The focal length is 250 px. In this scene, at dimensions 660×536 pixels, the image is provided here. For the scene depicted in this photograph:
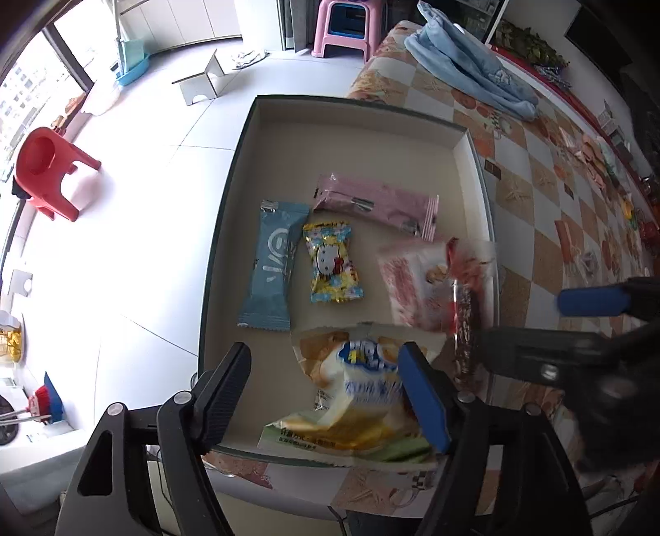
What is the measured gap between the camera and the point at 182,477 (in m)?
0.040

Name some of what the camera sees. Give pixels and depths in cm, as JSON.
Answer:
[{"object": "yellow-and-blue crinkled snack bag", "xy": [355, 396], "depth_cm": 11.8}, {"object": "long light-blue wrapper", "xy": [270, 268], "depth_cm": 17.6}, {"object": "checkered orange-and-white worktop", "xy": [536, 231], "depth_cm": 21.6}, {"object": "pink foil wrapper", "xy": [375, 202], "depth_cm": 19.7}]

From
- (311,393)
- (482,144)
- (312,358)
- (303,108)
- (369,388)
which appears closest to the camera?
(369,388)

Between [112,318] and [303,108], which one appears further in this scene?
[112,318]

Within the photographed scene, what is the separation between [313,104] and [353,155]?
0.064 m

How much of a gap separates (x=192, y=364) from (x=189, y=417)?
2.577 ft

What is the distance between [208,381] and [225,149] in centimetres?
103.4

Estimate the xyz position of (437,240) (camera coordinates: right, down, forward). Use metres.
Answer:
(0.097, -0.035, 0.202)

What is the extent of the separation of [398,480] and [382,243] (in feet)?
0.688

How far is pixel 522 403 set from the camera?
180 millimetres

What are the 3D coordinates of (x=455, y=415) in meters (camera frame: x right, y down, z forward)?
(0.040, 0.041, 0.063)

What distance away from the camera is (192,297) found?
75.2 centimetres

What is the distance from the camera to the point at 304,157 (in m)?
0.209

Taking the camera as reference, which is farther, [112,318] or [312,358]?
[112,318]

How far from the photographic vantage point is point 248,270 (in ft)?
0.619

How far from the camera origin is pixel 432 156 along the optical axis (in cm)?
21.9

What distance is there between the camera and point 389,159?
214 mm

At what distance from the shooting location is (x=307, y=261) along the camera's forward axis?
0.633ft
